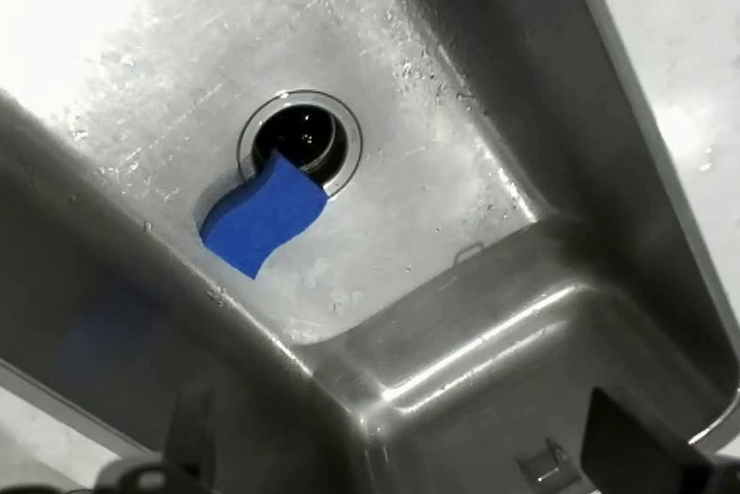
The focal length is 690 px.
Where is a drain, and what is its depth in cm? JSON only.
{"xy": [303, 126], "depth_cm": 63.5}
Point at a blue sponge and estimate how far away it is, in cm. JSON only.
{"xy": [274, 206], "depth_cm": 64.9}
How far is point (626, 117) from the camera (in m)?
0.423
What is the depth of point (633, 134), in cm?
43.1
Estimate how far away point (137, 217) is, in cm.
65.4
